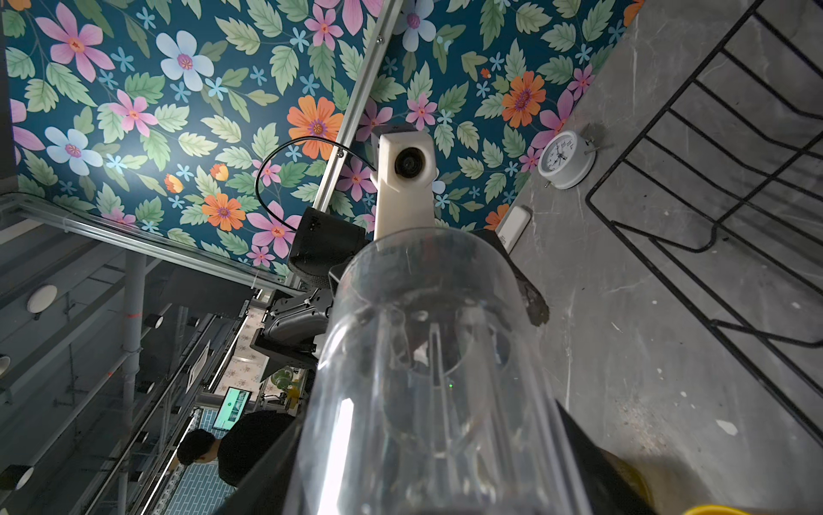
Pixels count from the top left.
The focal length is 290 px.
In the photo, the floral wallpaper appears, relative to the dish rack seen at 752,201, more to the left.
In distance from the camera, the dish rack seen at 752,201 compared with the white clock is closer.
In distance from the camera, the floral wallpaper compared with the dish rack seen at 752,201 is farther.
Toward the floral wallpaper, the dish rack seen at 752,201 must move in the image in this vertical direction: up.
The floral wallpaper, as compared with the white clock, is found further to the left in the image.
